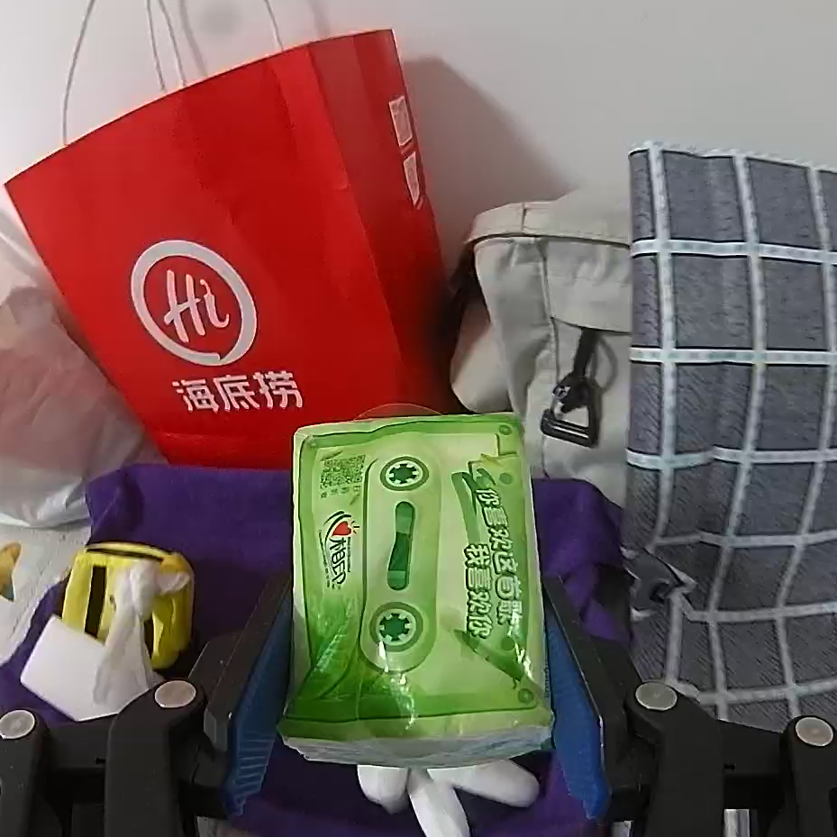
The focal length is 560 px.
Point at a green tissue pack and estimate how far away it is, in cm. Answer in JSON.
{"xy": [416, 661], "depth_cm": 9.6}
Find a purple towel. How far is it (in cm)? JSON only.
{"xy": [226, 519], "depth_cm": 36.4}
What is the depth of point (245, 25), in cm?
27.3
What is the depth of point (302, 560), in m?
0.108
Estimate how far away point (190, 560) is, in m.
0.355
